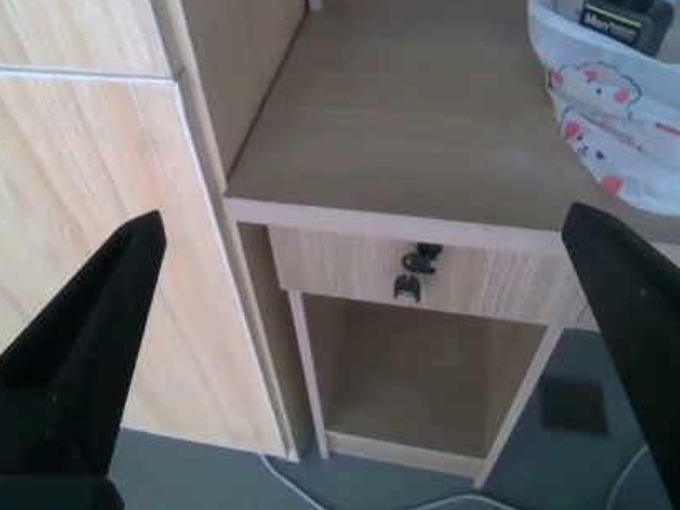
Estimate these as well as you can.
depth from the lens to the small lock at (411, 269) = 47.3 cm
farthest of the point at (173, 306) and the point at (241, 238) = the point at (173, 306)
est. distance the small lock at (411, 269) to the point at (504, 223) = 8.9 cm
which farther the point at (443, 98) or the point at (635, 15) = the point at (443, 98)
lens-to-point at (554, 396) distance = 104.2 cm
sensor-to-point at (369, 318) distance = 101.8 cm
